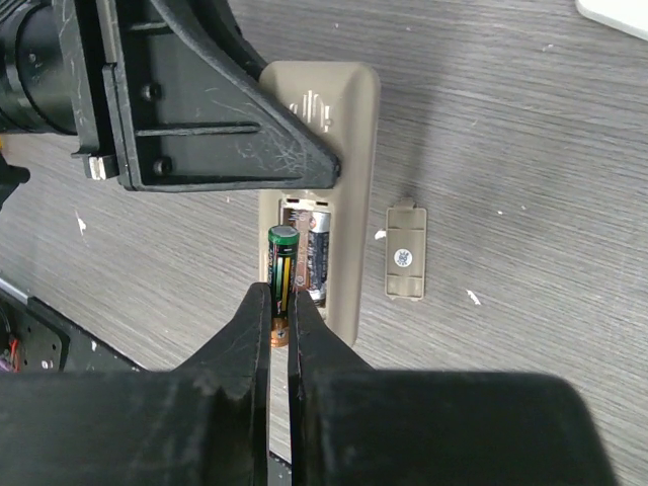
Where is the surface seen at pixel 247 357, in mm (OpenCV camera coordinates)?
(-15, 22, 83)

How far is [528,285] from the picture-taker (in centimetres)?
24.9

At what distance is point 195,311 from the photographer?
346mm

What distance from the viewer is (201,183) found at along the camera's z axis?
0.575ft

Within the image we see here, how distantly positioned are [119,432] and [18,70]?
8.17 inches

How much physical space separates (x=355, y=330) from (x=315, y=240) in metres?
0.051

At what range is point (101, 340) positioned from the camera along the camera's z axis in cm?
40.0

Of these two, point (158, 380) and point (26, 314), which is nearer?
point (158, 380)

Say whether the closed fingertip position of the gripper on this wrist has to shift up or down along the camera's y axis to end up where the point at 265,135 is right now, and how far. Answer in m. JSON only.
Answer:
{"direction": "up", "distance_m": 0.059}

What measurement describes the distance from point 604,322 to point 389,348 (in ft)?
0.387

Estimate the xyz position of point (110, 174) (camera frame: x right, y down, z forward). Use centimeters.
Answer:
(-8.6, -2.7, 16.9)

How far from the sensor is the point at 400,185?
0.879ft

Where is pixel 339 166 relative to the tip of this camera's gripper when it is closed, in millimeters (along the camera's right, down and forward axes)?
(20, -48, 27)

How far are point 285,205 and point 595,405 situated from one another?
20.1 centimetres

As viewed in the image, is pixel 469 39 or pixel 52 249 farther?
pixel 52 249

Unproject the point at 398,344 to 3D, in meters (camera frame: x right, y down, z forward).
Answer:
(0.047, 0.065, 0.283)

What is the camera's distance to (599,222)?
232mm

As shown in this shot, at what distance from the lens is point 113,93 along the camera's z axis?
0.161m

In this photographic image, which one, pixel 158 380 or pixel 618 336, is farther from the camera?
pixel 618 336

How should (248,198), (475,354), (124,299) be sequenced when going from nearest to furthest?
(475,354)
(248,198)
(124,299)

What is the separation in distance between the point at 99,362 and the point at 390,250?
305mm

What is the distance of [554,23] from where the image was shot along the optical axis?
22.6 cm

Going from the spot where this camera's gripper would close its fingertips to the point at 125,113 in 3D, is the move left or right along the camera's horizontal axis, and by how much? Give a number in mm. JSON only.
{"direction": "left", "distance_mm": 62}

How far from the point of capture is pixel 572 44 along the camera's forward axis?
225 millimetres

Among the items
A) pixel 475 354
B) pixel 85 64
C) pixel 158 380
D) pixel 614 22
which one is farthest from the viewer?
pixel 475 354

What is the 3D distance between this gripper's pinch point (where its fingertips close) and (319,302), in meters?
0.052

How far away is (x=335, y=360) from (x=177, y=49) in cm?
13.9
